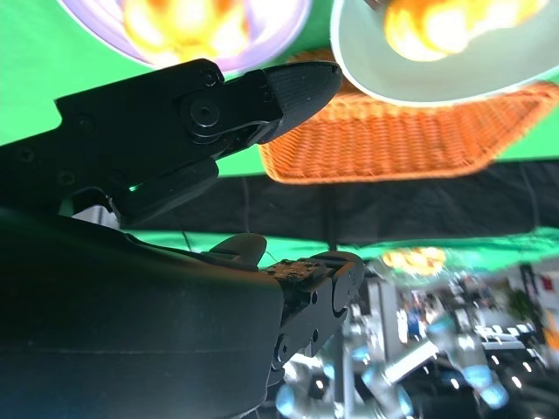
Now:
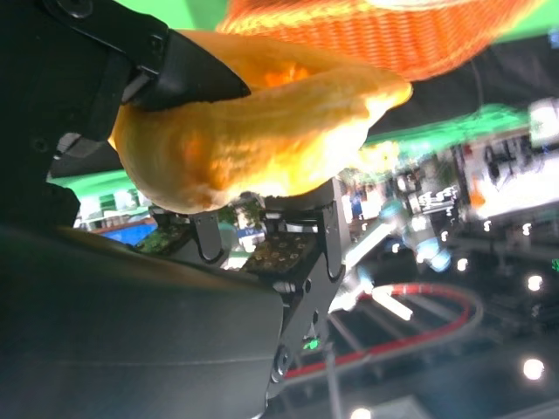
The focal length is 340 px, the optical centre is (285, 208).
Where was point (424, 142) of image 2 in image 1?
[474, 254]
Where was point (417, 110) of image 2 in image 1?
[464, 218]
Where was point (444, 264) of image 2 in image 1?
[499, 400]
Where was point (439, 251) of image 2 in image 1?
[492, 383]
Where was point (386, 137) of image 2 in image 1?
[431, 243]
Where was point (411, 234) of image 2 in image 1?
[458, 355]
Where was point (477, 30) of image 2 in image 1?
[498, 138]
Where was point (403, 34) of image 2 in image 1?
[429, 135]
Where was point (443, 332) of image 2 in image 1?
out of view
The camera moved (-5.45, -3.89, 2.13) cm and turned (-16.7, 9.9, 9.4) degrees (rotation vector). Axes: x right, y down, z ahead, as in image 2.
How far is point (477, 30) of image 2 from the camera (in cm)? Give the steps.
In image 1: (498, 138)
Lens distortion: small
With the camera's turn undone = (498, 138) rotated by (16.7, -9.9, -9.4) degrees = (421, 5)
Parallax in x = 421 - 477 = -56 px
Pixels from centre = 421 - 285 = 136 px
Depth = (focal length · move right - pixels from centre · move ahead) / parallax = (340 · (-5.45) - 136 · 2.13) / (-56) = (-1853 - 289.68) / (-56) = -2142.68 / (-56) = 38.3 cm
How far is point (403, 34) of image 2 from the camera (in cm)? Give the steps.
In image 1: (429, 135)
Lens distortion: small
With the camera's turn undone = (429, 135) rotated by (16.7, -9.9, -9.4) degrees = (354, 9)
Parallax in x = 354 - 403 = -49 px
Pixels from centre = 354 - 285 = 69 px
Depth = (focal length · move right - pixels from centre · move ahead) / parallax = (340 · (-5.45) - 69 · 2.13) / (-49) = (-1853 - 146.97) / (-49) = -1999.97 / (-49) = 40.8 cm
